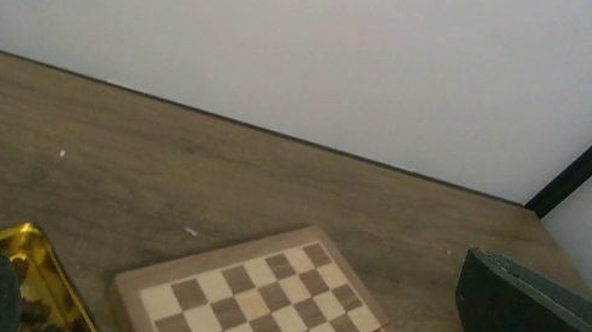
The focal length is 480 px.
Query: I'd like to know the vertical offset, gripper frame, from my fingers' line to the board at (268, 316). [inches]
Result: 12.9 inches down
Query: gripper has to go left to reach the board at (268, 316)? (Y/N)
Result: N
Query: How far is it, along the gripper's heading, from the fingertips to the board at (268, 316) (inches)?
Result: 11.0 inches
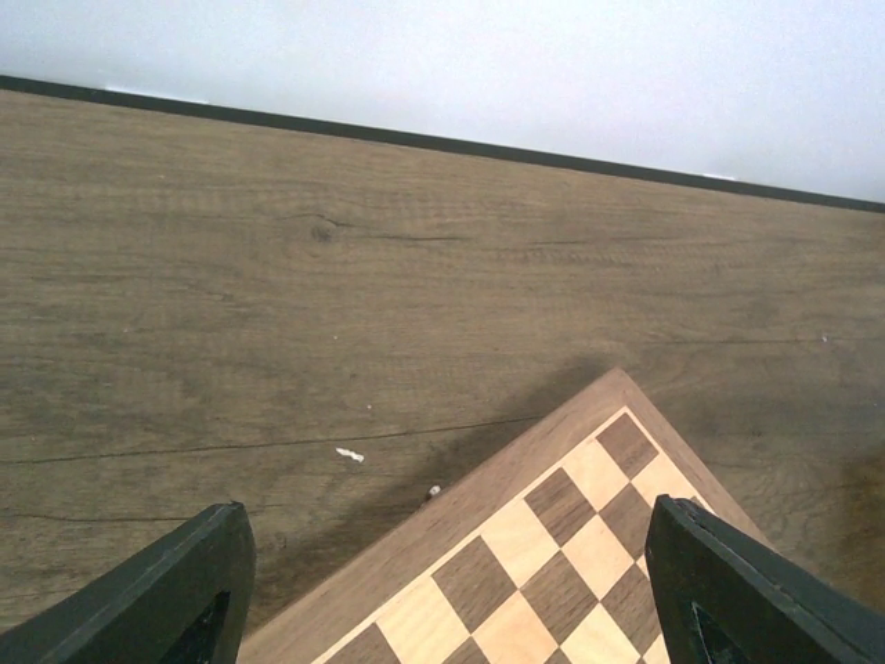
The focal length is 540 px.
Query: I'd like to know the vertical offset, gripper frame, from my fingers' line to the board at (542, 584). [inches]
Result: 5.6 inches down
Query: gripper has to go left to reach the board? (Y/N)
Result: N
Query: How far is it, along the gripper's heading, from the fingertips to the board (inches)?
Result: 4.3 inches
